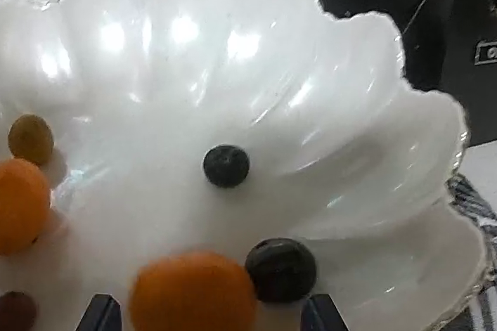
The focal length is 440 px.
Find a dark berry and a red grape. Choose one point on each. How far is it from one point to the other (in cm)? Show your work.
Dark berry: at (280, 269), depth ≈ 16.0 cm
Red grape: at (6, 320), depth ≈ 16.8 cm
Gap across the image ≈ 11.8 cm
Depth gap = 16.8 - 16.0 = 0.8 cm
Distance = √(gap across the image² + depth gap²) = √(11.8² + 0.8²) = 11.8 cm
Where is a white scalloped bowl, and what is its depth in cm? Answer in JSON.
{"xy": [204, 54], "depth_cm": 24.1}
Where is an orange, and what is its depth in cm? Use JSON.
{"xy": [4, 206], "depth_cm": 17.3}
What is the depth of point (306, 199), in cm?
19.5
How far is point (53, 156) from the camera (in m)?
0.232
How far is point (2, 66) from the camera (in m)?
0.233
